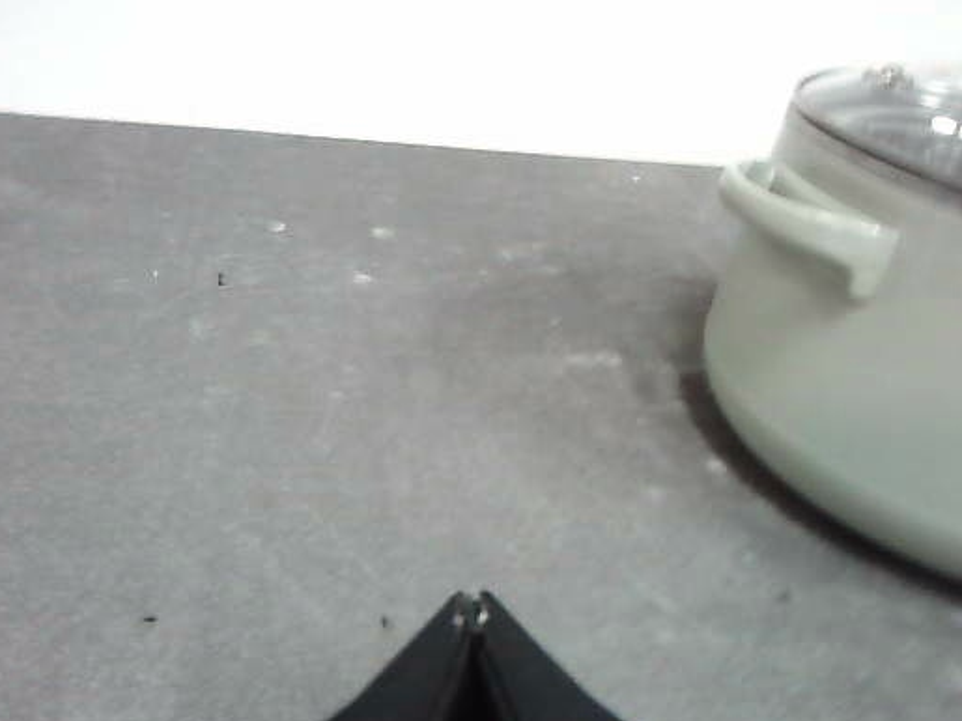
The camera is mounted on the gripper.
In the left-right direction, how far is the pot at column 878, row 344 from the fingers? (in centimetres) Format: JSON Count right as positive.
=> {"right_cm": 13.8}
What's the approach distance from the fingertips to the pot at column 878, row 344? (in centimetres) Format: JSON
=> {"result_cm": 16.8}
